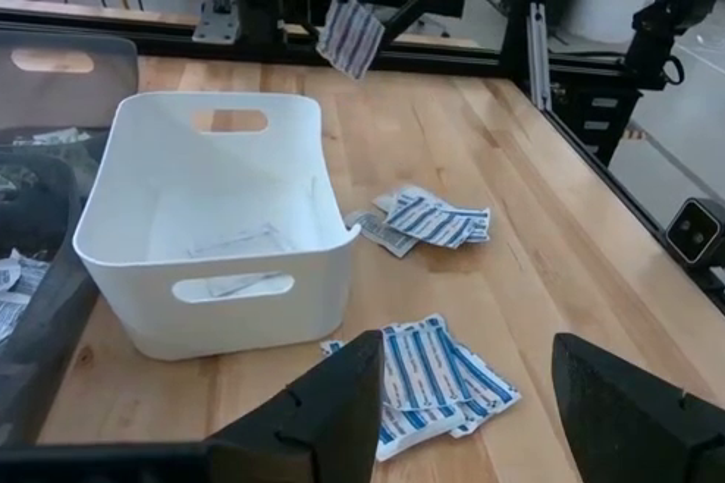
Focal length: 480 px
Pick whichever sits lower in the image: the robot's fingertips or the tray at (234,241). the robot's fingertips
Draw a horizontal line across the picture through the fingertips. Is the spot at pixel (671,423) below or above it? below
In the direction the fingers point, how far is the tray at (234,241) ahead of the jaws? 10 in
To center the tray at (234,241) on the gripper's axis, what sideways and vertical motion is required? 6 in to the left, then 2 in down
